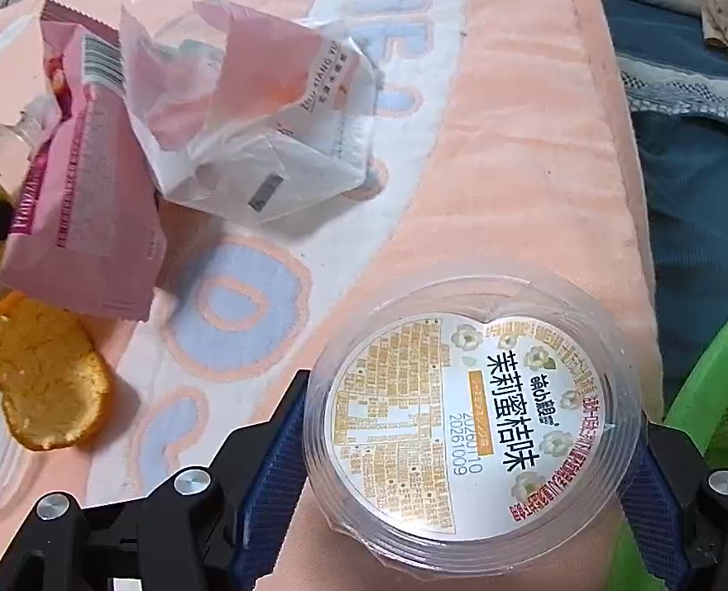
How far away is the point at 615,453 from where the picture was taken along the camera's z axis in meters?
0.083

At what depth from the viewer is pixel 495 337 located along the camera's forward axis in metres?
0.109

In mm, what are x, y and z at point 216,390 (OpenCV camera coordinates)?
(-48, 31, 157)

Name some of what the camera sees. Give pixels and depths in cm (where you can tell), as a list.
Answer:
- clear jelly cup (473, 432)
- orange peel (41, 378): 15.3 cm
- pink blanket (505, 64): 20.5 cm

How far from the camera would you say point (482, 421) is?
0.097 m

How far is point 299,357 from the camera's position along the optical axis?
15.6 centimetres

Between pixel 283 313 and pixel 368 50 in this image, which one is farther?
pixel 368 50

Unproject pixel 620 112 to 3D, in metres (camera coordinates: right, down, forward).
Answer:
(0.108, -0.078, 0.188)

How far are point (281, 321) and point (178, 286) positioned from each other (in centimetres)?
4.8

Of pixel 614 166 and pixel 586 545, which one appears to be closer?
pixel 586 545

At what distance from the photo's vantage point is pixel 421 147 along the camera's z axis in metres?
0.189

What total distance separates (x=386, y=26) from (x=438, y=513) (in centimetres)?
23.7

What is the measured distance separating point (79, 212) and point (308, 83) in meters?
0.103

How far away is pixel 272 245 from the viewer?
0.595 ft

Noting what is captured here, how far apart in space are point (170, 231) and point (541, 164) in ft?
0.482

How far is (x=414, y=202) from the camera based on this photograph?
0.176 m

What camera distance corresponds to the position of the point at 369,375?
0.111 meters

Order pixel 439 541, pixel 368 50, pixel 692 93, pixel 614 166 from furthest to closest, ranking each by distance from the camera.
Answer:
1. pixel 692 93
2. pixel 368 50
3. pixel 614 166
4. pixel 439 541
